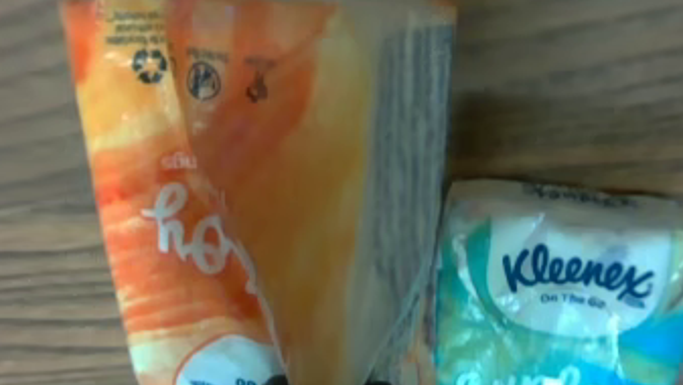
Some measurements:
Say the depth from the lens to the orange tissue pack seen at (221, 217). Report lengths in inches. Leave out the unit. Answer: 3
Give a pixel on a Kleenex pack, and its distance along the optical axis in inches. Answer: (568, 341), 5 in
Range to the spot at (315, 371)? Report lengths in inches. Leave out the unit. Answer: 3
